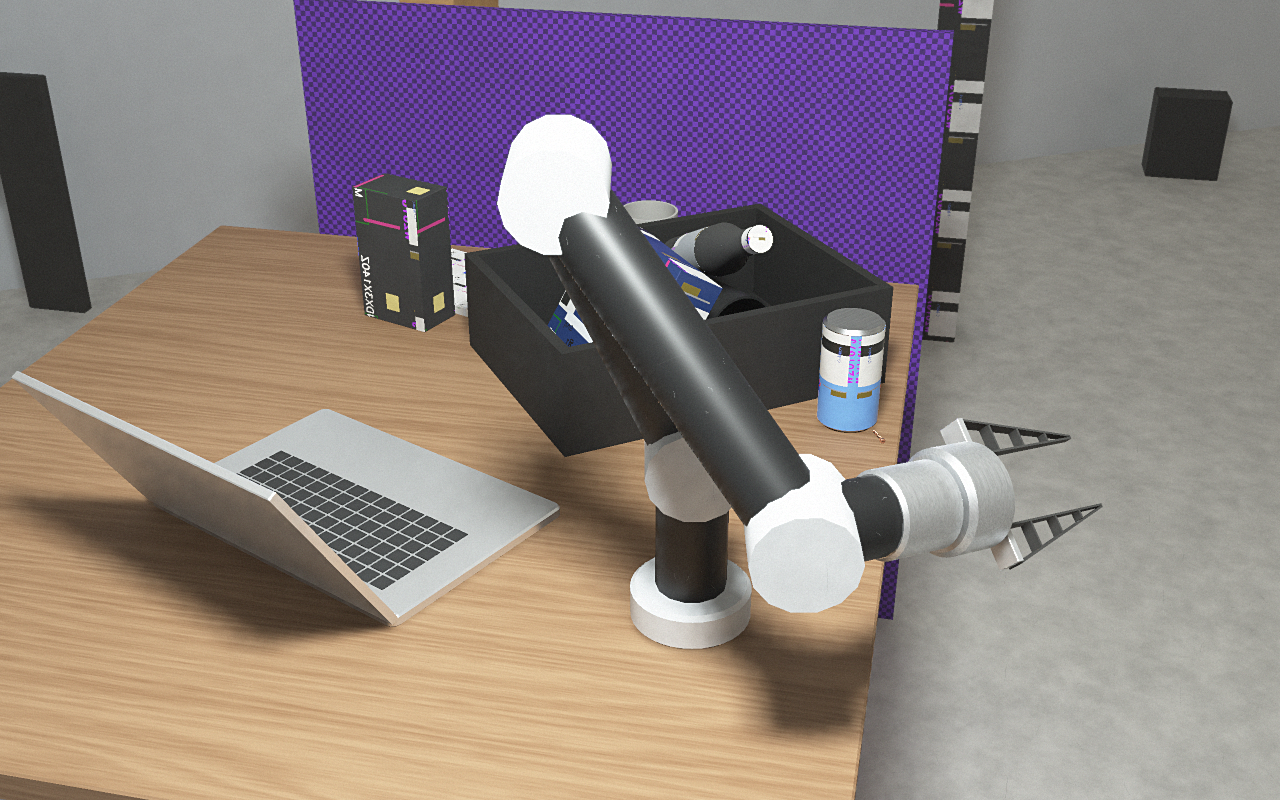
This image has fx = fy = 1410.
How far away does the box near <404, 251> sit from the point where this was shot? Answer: about 1.71 m
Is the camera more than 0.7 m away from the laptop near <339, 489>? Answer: yep
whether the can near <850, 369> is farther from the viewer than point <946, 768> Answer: nope
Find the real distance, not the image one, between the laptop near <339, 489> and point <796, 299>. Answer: about 0.64 m
